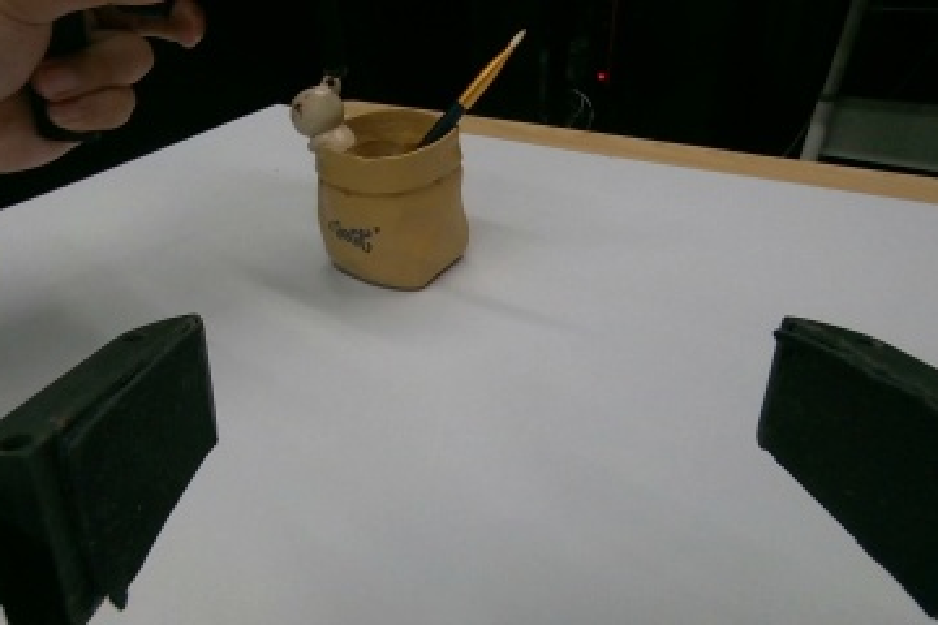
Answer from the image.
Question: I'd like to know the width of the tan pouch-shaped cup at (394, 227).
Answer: 7.5 cm

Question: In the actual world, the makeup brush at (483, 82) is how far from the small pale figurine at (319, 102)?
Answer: 8.0 cm

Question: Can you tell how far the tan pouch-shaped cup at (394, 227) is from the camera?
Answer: 28.5 cm

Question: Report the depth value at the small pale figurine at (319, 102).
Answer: 27.4 cm

